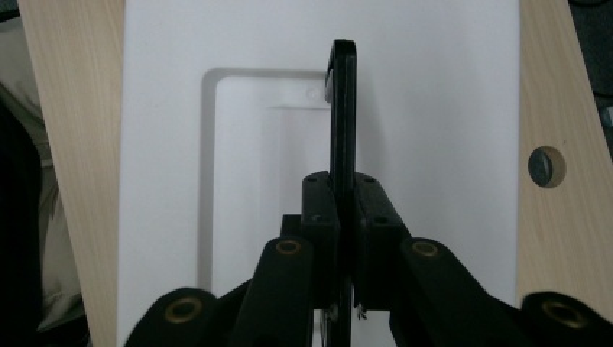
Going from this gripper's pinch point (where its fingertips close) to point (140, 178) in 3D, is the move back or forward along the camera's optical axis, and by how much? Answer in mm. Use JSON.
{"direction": "forward", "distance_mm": 67}

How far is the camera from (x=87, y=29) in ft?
1.033

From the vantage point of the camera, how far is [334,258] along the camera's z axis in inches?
3.10

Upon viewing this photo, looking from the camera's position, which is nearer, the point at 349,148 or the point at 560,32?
the point at 349,148

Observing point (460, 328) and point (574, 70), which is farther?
point (574, 70)

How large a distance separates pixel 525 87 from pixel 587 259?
0.214 m

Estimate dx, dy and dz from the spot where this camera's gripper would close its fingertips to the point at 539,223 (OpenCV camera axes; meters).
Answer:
(0.263, 0.052, 0.250)

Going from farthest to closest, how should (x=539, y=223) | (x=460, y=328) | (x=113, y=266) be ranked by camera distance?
(x=539, y=223) > (x=113, y=266) > (x=460, y=328)

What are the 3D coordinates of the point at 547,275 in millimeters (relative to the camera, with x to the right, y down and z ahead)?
(279, 118, 360)

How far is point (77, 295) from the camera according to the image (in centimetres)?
37.6

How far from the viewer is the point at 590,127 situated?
37.5 cm

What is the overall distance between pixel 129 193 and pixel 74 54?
0.748ft

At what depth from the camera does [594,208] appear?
37.0 centimetres

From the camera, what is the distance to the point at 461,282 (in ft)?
0.200

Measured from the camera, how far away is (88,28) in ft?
1.034

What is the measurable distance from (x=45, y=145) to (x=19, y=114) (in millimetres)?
45

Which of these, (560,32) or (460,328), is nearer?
(460,328)

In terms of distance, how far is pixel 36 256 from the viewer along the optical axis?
0.365 m

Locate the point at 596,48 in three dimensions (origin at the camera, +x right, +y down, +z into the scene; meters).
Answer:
(1.081, -0.465, 1.166)

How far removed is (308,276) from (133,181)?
15.3 cm

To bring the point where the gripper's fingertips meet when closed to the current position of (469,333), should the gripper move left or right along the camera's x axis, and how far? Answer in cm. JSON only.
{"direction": "right", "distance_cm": 1.7}

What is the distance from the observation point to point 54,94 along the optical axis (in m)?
0.307

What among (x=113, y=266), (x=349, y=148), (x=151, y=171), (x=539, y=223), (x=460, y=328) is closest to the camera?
(x=460, y=328)

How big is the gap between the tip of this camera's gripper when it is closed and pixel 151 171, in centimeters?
11.8

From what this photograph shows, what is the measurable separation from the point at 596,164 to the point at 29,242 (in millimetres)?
670

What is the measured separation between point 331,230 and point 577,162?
43.1 centimetres

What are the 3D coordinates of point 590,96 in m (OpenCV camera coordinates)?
(0.344, -0.093, 0.378)
